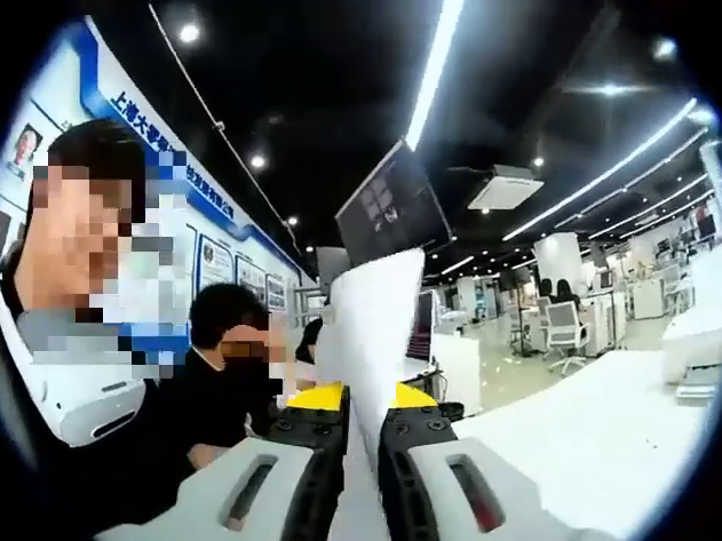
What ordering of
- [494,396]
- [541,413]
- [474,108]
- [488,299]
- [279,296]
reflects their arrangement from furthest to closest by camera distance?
[488,299], [279,296], [494,396], [474,108], [541,413]

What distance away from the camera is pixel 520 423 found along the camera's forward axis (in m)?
0.413

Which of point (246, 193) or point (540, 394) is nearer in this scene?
point (540, 394)

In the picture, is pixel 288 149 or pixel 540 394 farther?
pixel 288 149

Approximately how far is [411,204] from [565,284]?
112.03 inches

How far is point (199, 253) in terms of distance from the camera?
179.1cm

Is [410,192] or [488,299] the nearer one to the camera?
[410,192]

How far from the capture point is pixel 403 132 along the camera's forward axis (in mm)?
2253

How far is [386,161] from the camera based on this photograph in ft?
2.492

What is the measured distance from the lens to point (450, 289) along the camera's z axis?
515.0 cm

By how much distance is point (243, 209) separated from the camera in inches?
112.92

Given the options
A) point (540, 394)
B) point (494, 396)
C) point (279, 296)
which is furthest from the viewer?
point (279, 296)

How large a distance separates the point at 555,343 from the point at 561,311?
42.6 cm

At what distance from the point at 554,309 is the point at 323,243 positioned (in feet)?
14.356

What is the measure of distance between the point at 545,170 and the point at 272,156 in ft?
12.452

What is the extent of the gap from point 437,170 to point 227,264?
2835mm

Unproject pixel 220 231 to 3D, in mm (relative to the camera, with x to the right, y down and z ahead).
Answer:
(-1494, -420, 2233)

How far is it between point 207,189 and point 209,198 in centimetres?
9.8

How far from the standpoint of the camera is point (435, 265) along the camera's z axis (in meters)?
5.053

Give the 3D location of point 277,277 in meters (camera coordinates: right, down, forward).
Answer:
(-1.502, 0.120, 4.164)

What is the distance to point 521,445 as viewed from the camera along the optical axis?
32.2cm

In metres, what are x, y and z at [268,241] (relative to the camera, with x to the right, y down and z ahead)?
(-1.564, -0.488, 3.852)

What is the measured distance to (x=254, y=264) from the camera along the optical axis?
3167 millimetres
